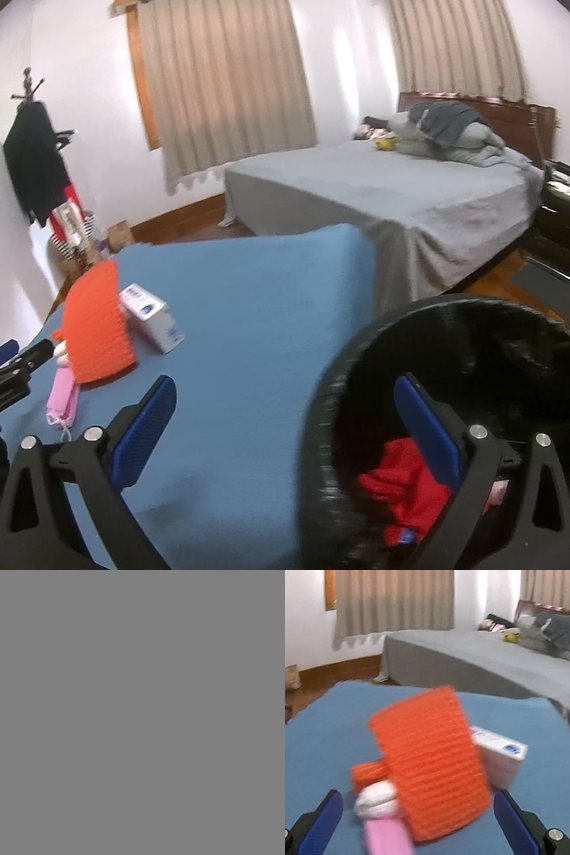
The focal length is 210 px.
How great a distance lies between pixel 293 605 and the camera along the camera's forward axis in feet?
5.454

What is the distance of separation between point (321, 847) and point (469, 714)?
14.22 inches

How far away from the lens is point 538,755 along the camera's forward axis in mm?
294

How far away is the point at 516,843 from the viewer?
70 mm

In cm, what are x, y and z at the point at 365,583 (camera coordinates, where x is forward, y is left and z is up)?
(193.7, 66.1, 147.0)

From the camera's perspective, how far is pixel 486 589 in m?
2.866

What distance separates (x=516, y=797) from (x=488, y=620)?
3.305 meters

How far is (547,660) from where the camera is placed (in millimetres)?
1305

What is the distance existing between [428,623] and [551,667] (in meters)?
1.877

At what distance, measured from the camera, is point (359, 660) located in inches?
92.24

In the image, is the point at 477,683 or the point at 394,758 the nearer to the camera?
the point at 394,758

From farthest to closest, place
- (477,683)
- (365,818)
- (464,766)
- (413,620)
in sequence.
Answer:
(413,620)
(477,683)
(464,766)
(365,818)

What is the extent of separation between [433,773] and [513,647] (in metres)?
1.682

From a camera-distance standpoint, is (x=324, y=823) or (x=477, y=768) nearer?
(x=324, y=823)

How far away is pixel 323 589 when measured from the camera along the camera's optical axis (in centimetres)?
176.9

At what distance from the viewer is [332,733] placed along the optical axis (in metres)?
0.339

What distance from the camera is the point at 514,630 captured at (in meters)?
2.065

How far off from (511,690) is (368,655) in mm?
1976

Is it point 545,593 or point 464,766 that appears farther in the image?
point 545,593

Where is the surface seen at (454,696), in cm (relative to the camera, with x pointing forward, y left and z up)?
(23.7, -3.1, 1.8)

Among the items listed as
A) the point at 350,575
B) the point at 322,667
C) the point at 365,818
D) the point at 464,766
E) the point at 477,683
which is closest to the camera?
the point at 365,818

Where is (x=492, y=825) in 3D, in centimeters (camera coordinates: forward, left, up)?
(19.0, -7.1, -11.8)

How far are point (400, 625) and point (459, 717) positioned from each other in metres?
2.438
